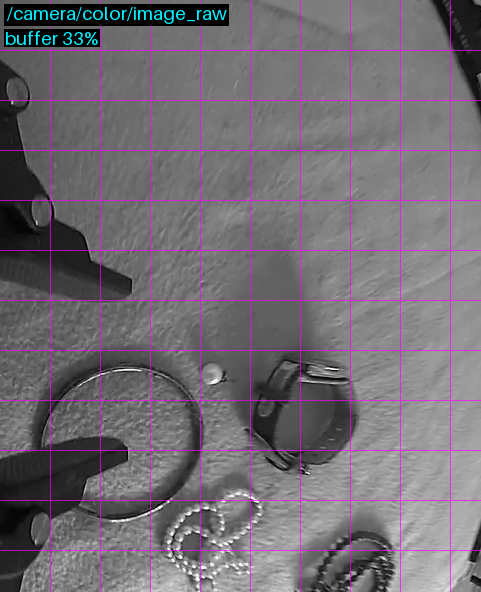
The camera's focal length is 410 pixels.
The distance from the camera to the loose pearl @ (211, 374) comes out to 16.6 cm.
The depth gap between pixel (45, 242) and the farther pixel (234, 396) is 9.6 cm.
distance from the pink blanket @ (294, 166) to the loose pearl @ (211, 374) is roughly 10.7 cm
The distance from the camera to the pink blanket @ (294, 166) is 19.2 cm.
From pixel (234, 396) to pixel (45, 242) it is 11.8 cm.
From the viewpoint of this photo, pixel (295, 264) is 19.3 cm away.
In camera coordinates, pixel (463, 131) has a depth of 29.4 cm.
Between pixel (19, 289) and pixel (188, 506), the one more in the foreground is pixel (19, 289).
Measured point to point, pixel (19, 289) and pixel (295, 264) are 12.2 cm apart.
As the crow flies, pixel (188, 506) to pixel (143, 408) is 5.3 cm.
